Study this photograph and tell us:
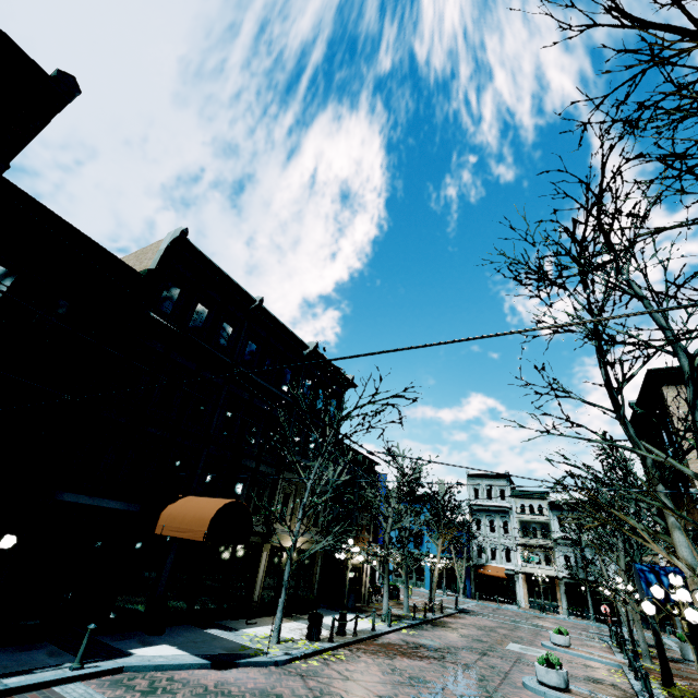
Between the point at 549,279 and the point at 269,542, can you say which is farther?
the point at 269,542

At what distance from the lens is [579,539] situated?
3584cm

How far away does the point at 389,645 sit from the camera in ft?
50.3

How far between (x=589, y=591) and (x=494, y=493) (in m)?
13.0

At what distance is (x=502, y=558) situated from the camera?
4150cm

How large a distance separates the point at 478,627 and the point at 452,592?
23662 millimetres

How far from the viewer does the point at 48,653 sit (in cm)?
907

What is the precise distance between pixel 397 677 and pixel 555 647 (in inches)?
531

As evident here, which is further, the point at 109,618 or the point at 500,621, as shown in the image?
the point at 500,621

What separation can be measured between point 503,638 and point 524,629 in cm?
597

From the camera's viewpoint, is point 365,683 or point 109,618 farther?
point 109,618

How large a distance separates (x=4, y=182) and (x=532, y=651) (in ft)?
94.7

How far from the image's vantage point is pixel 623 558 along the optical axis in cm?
2038

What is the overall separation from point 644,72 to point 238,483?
18131mm

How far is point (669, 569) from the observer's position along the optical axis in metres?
13.8

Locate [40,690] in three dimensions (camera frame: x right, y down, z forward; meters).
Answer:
(-6.63, 7.36, 7.51)

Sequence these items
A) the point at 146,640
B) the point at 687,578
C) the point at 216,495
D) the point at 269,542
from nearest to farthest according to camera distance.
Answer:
1. the point at 687,578
2. the point at 146,640
3. the point at 216,495
4. the point at 269,542

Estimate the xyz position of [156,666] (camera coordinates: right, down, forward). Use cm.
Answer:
(-515, 850, 934)

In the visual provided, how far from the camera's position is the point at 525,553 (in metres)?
33.2

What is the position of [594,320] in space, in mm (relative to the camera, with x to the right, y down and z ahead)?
(1764, -207, 2504)

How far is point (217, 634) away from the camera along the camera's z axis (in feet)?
42.1

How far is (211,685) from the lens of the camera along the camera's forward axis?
8930 mm

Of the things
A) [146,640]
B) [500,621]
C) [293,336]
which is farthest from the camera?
[500,621]
